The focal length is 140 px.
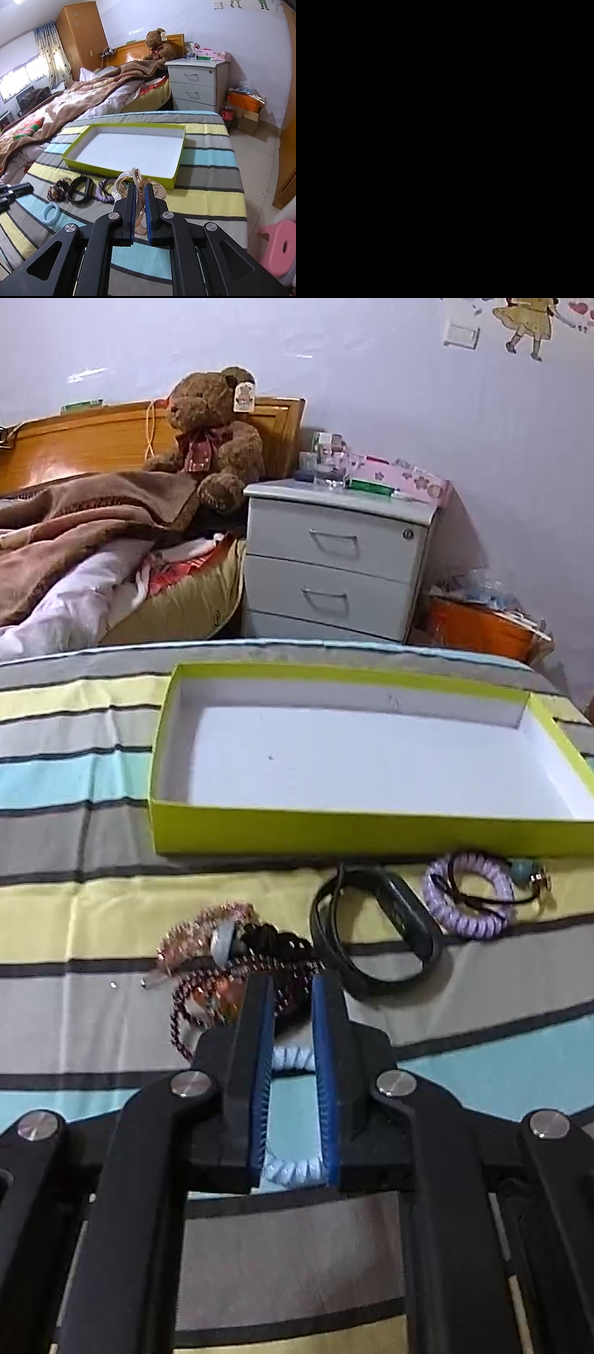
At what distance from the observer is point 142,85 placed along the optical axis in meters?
1.012

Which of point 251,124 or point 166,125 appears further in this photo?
point 251,124

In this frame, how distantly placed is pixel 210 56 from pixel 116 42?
5.106ft

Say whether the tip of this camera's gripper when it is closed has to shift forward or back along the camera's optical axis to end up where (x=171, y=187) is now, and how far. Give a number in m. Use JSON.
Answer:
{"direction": "forward", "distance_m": 0.099}

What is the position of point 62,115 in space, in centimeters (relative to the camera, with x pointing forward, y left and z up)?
(74.5, 53.1, 20.8)

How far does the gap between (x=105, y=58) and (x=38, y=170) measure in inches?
89.13

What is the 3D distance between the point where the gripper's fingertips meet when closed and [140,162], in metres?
0.162

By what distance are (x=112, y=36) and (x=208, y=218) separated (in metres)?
2.518

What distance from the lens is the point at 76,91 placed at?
1.431m

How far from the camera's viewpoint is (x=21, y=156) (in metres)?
0.540

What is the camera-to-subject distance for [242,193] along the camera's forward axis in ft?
0.629

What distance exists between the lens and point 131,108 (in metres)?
0.920

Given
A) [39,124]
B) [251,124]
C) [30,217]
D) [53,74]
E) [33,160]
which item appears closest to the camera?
[30,217]

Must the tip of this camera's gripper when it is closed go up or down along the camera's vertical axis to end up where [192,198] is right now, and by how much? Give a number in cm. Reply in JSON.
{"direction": "down", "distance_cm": 4.0}

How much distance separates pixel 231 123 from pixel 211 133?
962 millimetres

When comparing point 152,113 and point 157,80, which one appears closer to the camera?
point 152,113

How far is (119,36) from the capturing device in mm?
1603

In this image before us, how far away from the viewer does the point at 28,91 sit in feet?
5.743

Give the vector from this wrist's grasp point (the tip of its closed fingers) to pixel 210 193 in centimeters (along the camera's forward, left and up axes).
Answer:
(8.1, -11.2, -3.3)

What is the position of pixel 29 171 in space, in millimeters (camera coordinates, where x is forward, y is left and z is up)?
(336, 392, -76)

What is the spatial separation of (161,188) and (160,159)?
14.8 centimetres

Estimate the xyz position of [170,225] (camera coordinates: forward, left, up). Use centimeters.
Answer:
(6.5, -1.2, -4.1)

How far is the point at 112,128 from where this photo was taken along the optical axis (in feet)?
1.274

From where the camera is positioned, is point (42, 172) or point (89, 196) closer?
point (89, 196)

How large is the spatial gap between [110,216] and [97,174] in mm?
233

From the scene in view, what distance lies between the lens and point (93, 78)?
5.155ft

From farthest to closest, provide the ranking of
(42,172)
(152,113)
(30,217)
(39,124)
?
1. (39,124)
2. (152,113)
3. (42,172)
4. (30,217)
